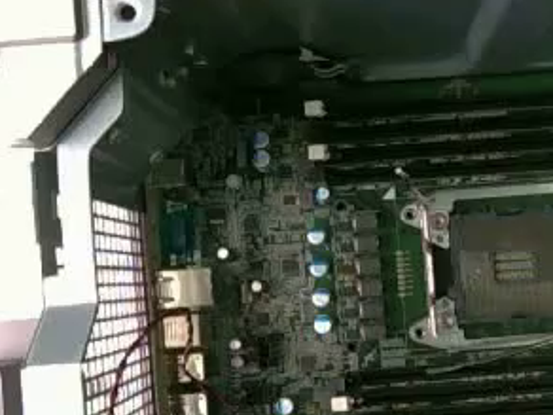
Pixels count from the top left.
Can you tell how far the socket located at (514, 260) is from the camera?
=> About 34.1 centimeters.
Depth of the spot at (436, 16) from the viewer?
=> About 26.7 centimeters.
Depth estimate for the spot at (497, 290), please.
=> About 34.1 centimeters.
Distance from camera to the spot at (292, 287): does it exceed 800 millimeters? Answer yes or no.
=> No.
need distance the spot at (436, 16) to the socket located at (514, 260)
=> About 13.1 centimeters.
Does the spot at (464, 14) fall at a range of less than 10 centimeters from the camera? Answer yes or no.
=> No.
